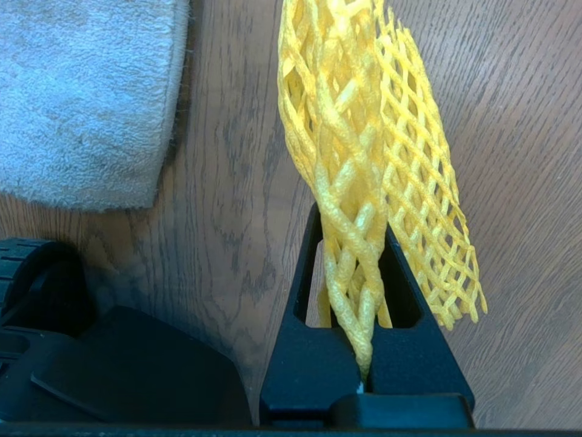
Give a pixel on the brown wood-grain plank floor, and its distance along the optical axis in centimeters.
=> (559, 182), 39.5 cm
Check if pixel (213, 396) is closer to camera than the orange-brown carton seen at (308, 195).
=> Not visible
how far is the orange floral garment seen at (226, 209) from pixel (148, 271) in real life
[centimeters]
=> No orange floral garment in view
